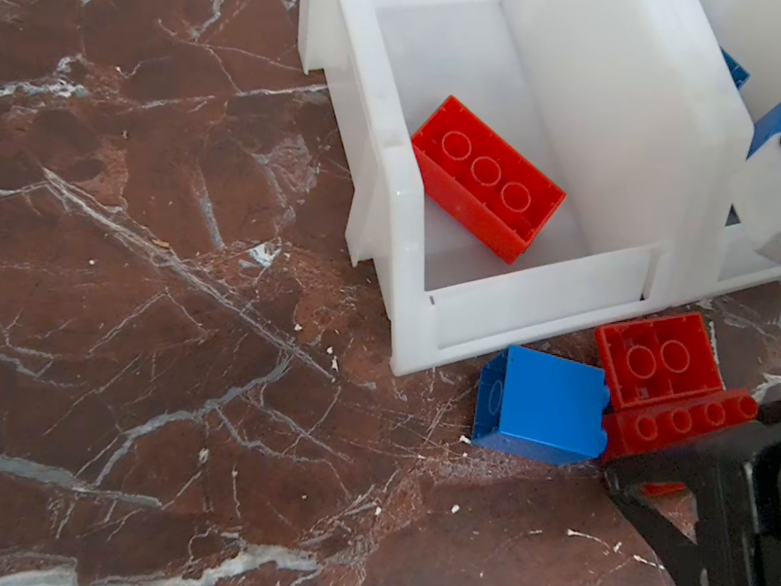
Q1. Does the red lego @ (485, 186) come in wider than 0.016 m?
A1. yep

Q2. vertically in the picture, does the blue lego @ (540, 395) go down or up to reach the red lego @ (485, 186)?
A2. up

